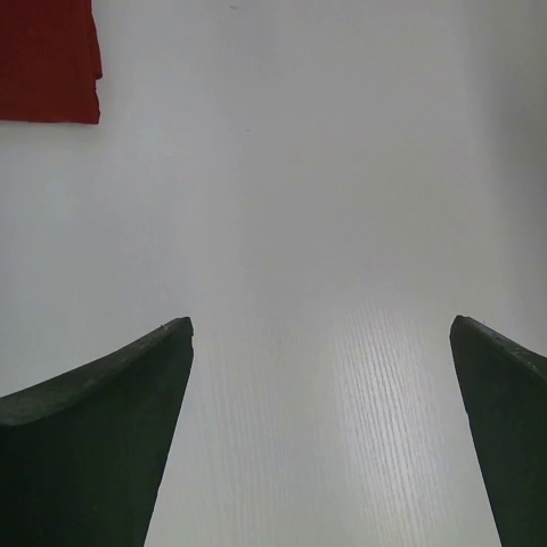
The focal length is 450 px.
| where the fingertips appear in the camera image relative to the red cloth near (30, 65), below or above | Below |
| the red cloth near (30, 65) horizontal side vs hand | Left |
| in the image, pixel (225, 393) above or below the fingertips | Below |
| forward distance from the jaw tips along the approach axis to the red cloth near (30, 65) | 9.7 in |
